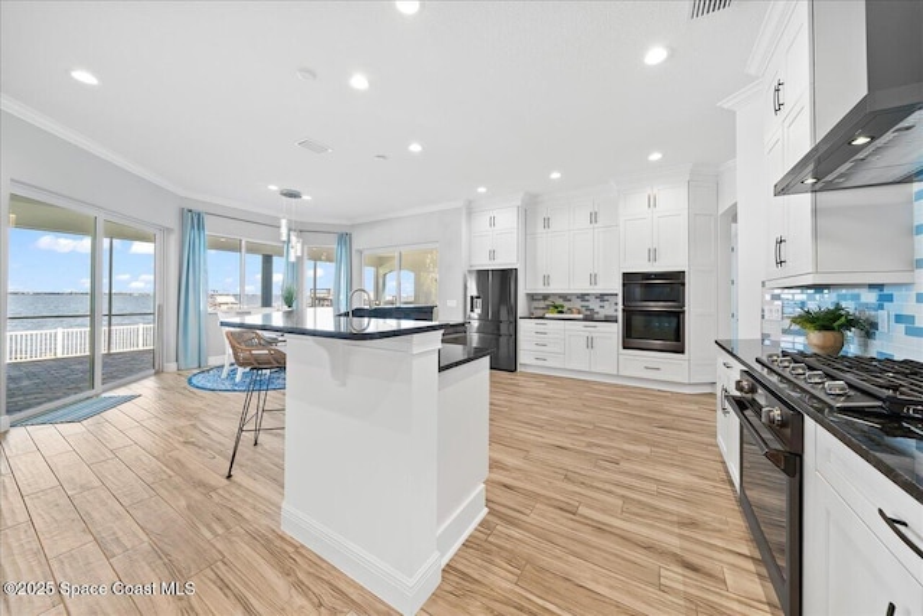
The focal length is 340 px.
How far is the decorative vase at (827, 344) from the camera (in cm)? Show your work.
Endpoints: (805, 339), (844, 341)
Real size: about 20.1 cm
Size in pixels = sqrt((844 - 805)^2 + (341 - 339)^2) = 39 px
Distance from the camera = focal length * real size / size in pixels = 340 * 20.1 / 39 = 175.2 cm
